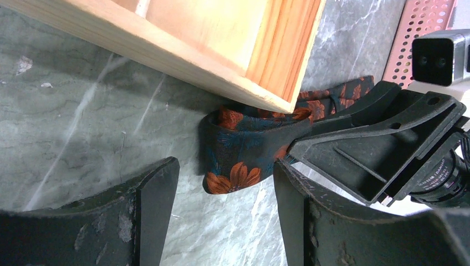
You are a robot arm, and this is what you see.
The axial distance from the jaws to the partitioned wooden tray at x=229, y=44 is 7.3 cm.
Lining my fingers up with the partitioned wooden tray at x=229, y=44 takes a sideways move of 0.2 cm to the right.
